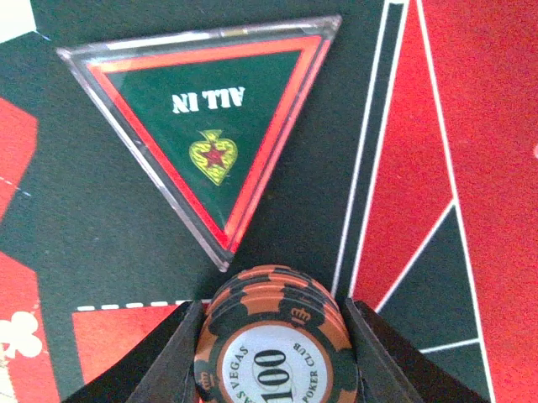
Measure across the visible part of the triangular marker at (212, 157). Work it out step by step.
True size ≈ 6.5 cm
Opposite edges: (198, 32), (226, 269)
Size in the image = √((226 - 198)² + (269 - 32)²) = 239 px
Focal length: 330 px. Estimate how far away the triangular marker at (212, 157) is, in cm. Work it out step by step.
Depth = focal length · true size / size in the image = 330 · 6.5 / 239 = 9.0 cm
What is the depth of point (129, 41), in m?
0.09
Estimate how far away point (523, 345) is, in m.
0.10
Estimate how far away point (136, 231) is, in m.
0.10
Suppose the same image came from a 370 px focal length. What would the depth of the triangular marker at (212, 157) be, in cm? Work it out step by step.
Depth = focal length · true size / size in the image = 370 · 6.5 / 239 = 10.1 cm
